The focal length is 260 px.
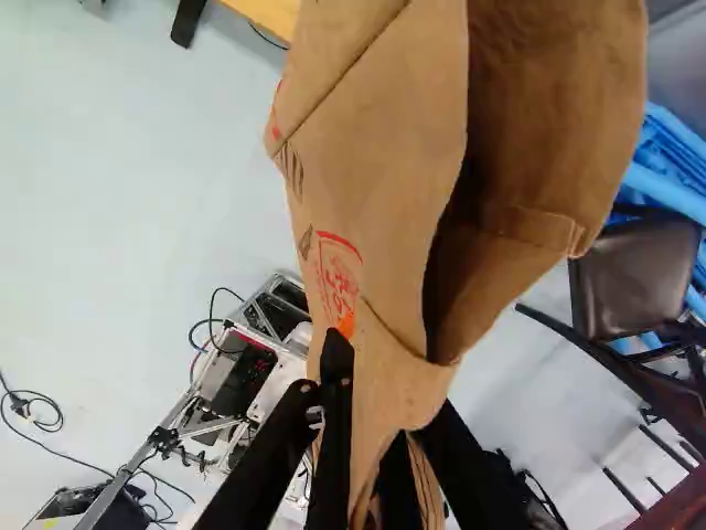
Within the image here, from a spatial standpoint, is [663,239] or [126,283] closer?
[663,239]

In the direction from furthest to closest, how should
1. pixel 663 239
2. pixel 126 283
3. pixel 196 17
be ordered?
1. pixel 126 283
2. pixel 196 17
3. pixel 663 239

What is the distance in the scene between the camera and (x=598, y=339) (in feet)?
2.842

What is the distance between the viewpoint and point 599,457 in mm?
1601

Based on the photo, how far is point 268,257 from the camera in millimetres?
1191

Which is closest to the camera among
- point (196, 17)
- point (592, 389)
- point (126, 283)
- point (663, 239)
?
point (663, 239)

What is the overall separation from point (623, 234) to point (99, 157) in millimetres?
1930

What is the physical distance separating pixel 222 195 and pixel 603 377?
2140mm

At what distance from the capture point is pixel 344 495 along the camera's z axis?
0.085 m

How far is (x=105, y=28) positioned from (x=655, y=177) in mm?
1903

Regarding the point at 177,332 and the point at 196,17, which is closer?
the point at 196,17

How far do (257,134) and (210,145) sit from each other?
200 mm

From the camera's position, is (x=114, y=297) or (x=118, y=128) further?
(x=114, y=297)

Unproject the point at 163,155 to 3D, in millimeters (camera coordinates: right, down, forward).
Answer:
(-814, -491, 1059)

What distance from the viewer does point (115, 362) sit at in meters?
1.322

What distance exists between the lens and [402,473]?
0.296 ft

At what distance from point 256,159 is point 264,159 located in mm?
33

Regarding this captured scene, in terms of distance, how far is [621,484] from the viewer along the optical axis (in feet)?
4.974

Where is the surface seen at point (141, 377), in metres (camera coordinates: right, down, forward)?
(-1.152, 0.526, 1.348)

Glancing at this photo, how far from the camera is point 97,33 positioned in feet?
3.036

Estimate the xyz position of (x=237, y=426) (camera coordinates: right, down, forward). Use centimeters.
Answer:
(-38.8, 46.6, 80.8)

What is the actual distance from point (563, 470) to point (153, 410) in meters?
2.451

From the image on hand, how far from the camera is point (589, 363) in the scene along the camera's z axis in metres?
1.399
